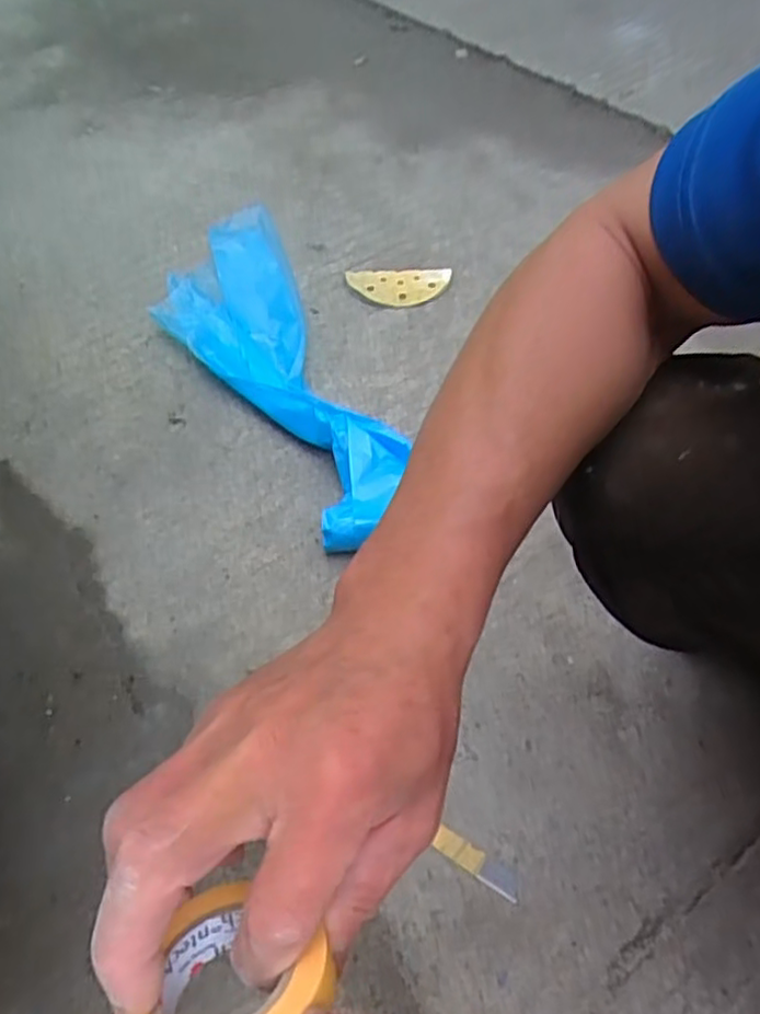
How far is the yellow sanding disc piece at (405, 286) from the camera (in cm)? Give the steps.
Edge pixels: (344, 279), (451, 277)
Physical size ~ 15.1 cm
Apparent size = sqrt((451 - 344)**2 + (279 - 277)**2) = 107 px
Focal length ~ 730 px
Depth = focal length * physical size / apparent size = 730 * 15.1 / 107 = 103.0 cm
